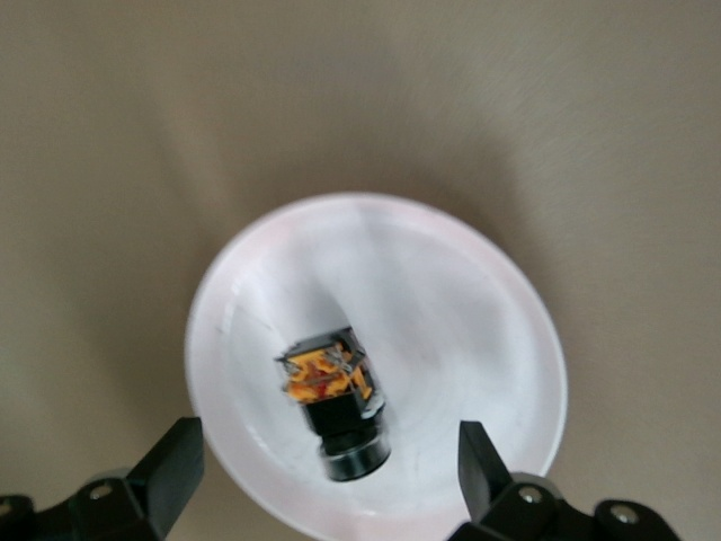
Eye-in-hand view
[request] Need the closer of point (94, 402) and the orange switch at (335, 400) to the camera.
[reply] The orange switch at (335, 400)
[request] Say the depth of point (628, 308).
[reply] 19.1 centimetres
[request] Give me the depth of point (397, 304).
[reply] 20.6 centimetres
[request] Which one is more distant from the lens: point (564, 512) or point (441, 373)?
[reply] Point (441, 373)
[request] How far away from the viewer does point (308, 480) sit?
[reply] 23.8 centimetres
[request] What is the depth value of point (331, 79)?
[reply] 19.8 centimetres
